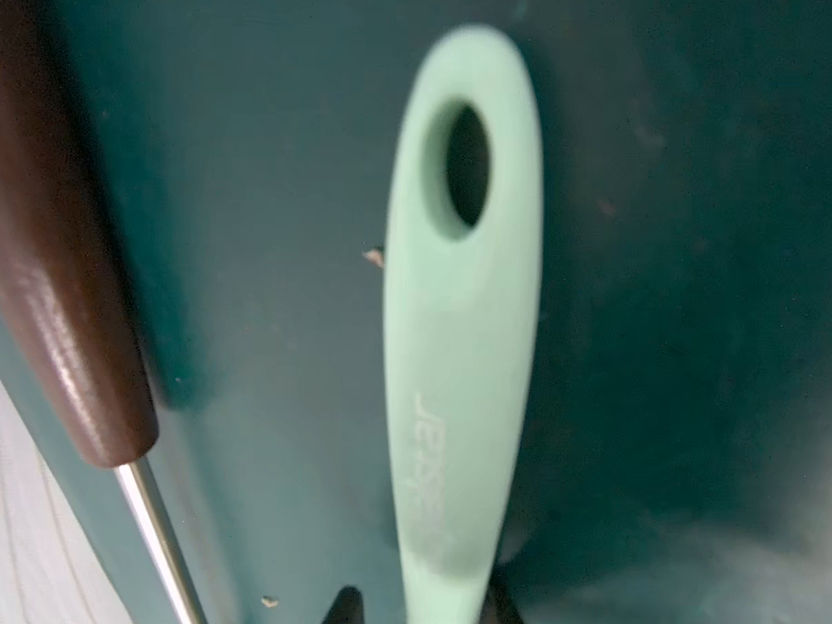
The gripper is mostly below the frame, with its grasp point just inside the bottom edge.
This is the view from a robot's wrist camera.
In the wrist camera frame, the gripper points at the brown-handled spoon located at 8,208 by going up.
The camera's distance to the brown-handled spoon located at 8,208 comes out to 7.7cm.
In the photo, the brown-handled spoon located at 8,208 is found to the left of the gripper.
